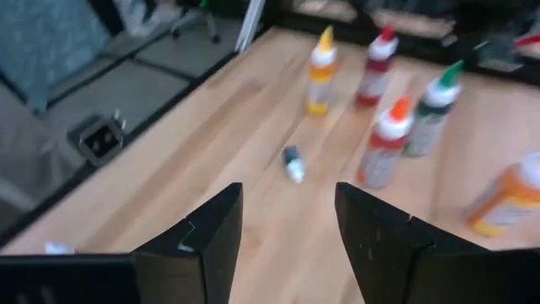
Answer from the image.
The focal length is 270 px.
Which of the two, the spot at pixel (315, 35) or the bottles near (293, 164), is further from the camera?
The spot at pixel (315, 35).
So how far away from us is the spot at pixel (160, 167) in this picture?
349 mm.
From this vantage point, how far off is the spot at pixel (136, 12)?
2453 mm.
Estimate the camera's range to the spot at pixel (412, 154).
344 mm.
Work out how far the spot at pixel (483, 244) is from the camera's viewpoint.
269 mm.
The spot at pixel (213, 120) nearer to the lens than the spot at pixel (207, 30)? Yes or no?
Yes.
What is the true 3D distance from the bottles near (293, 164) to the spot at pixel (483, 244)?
208 mm.
